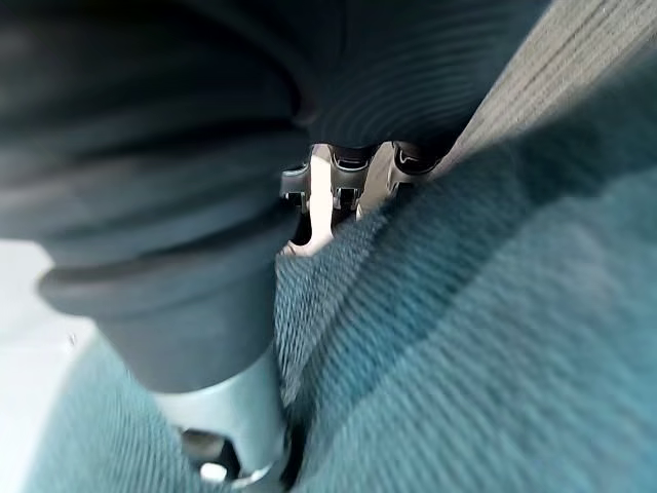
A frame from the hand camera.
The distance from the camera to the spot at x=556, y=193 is 7.6 cm.
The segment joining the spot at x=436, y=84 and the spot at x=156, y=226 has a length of 7.0 cm.
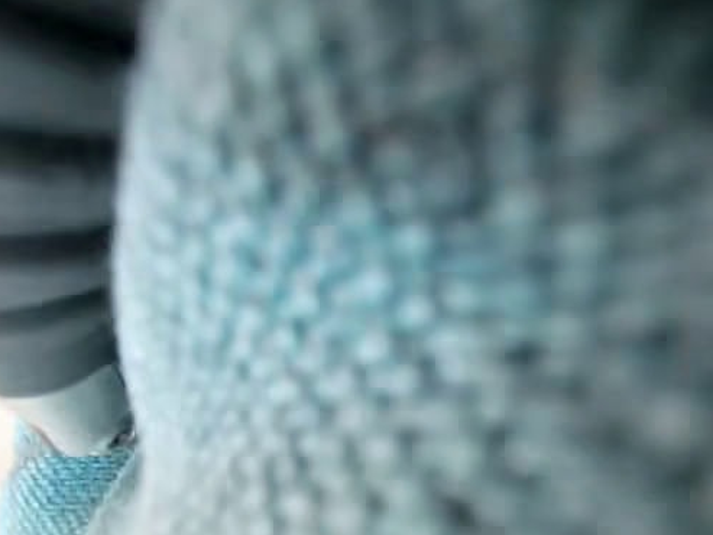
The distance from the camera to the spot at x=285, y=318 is 4.2 cm.
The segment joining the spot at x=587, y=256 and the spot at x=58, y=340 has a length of 8.3 cm.
